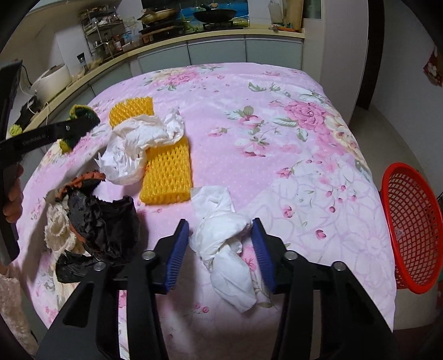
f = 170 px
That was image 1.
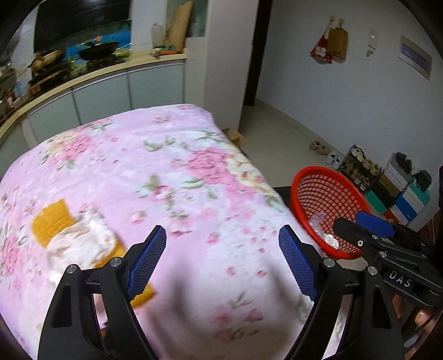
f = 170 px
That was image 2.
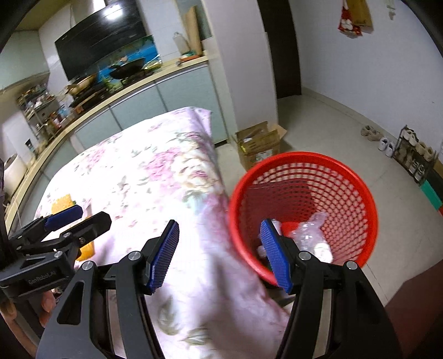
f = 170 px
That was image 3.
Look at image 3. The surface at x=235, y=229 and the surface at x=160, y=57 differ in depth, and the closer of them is the surface at x=235, y=229.
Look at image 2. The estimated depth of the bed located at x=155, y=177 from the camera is two hundred thirty-four millimetres.
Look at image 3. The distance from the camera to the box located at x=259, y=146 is one thousand twenty-five millimetres.
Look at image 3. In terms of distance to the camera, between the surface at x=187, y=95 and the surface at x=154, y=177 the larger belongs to the surface at x=187, y=95.
